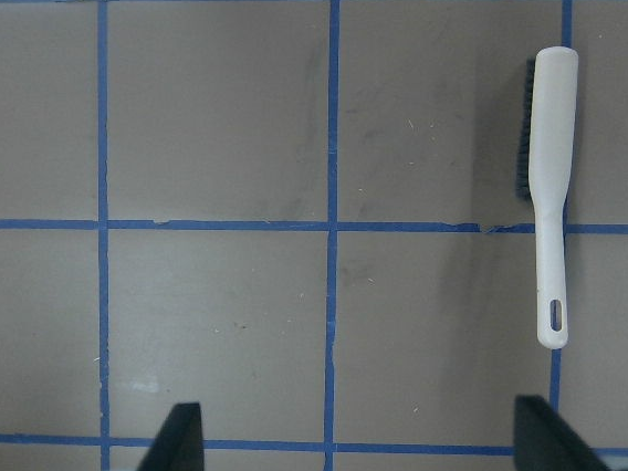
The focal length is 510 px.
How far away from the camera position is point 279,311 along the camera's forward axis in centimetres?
54.9

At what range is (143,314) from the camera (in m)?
0.554

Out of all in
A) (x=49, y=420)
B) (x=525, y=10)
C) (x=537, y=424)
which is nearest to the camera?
(x=537, y=424)

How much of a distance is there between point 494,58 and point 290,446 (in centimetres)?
46.2

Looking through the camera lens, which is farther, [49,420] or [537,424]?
[49,420]

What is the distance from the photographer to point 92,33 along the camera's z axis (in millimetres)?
532

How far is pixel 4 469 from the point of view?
57.4 centimetres

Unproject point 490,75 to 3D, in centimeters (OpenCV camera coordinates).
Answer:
(18.0, -16.3, 52.0)

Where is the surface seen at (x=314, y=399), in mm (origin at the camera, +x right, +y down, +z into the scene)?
(1, 176, 555)

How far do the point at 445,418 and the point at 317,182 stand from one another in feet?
0.937

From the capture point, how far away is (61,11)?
53.1 cm

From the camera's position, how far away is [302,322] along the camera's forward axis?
549 millimetres

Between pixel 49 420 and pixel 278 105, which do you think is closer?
pixel 278 105

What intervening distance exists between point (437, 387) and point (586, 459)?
1.501 ft

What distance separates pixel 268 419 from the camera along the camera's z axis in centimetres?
55.9

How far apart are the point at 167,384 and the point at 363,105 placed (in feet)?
1.193

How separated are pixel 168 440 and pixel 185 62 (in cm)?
47.7

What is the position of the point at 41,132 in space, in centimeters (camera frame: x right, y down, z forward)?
(-28.9, -11.0, 54.2)

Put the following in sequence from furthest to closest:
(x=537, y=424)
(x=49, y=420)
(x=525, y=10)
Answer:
(x=49, y=420), (x=525, y=10), (x=537, y=424)

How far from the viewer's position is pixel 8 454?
0.573 m

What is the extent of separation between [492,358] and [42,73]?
0.562 meters

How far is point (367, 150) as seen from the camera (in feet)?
1.745

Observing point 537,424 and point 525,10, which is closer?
point 537,424
